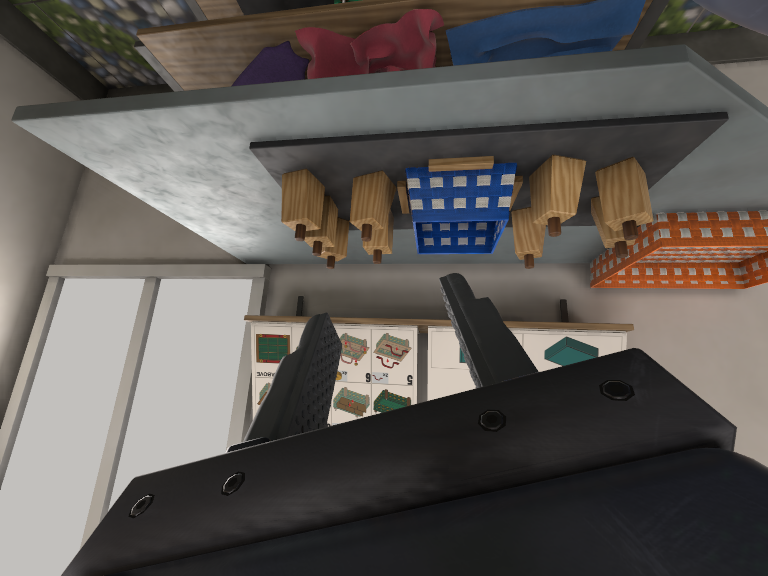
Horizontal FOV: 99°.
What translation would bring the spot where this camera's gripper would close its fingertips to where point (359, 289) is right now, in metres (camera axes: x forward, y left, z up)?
(0.814, 0.074, 0.007)

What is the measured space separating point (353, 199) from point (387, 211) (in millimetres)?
57

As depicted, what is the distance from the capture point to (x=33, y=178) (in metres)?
1.10

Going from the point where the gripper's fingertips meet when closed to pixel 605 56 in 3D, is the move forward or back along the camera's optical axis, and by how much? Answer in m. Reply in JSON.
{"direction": "forward", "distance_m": 0.190}

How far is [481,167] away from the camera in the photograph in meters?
0.47

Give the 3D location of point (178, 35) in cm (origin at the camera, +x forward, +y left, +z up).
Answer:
(58.7, 36.5, 44.9)

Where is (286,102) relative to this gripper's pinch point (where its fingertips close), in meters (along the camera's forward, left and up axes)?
(0.247, 0.121, 0.238)

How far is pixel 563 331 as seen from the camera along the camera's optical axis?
2.372 feet

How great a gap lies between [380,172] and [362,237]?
0.10 m

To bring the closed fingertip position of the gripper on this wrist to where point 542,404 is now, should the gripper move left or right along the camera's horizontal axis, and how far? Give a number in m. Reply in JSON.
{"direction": "right", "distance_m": 0.025}

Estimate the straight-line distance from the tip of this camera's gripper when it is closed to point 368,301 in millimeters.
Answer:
802

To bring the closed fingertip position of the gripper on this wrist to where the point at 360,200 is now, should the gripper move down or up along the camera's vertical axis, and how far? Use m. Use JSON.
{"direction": "up", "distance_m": 0.146}

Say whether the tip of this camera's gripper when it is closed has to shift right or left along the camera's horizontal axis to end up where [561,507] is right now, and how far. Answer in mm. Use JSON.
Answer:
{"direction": "right", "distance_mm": 20}

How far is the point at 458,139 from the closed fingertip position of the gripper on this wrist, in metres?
0.36

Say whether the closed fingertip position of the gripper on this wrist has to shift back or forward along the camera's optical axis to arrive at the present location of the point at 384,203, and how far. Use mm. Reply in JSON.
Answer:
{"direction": "forward", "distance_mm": 362}

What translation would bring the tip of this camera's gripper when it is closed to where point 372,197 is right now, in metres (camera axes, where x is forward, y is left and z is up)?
(0.343, 0.019, 0.149)

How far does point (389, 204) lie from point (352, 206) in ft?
0.20

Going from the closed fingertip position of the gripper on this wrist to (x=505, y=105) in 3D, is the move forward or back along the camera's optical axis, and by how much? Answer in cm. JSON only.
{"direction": "forward", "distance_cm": 23.6}

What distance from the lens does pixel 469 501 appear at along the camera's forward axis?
0.05 meters

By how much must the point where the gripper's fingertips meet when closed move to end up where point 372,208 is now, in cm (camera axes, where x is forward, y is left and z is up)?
(33.8, 1.9, 13.1)
